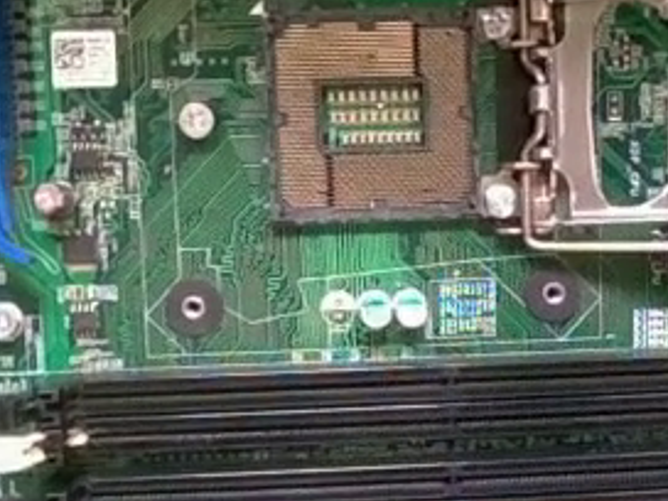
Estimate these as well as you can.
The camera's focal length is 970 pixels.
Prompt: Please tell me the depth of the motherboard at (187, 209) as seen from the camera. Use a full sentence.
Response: The z-distance from the camera to the motherboard at (187, 209) is 0.202 metres.

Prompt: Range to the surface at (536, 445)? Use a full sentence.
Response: Relative to the camera, the surface at (536, 445) sits at a depth of 0.202 metres.

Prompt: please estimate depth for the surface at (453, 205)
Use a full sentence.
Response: Looking through the camera, the surface at (453, 205) is about 0.200 metres away.

